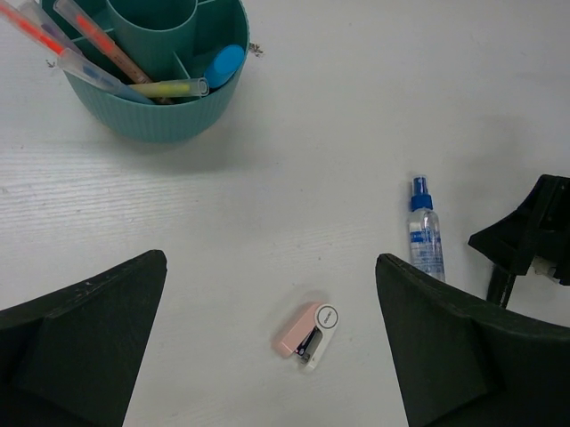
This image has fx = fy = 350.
| measured depth of the pale blue pen seen at (x=72, y=62) | 21.9 cm. |
| the blue-capped highlighter seen at (x=226, y=62) depth from viewpoint | 23.2 cm. |
| longest extent of the blue-capped highlighter seen at (x=226, y=62) | 3.6 cm. |
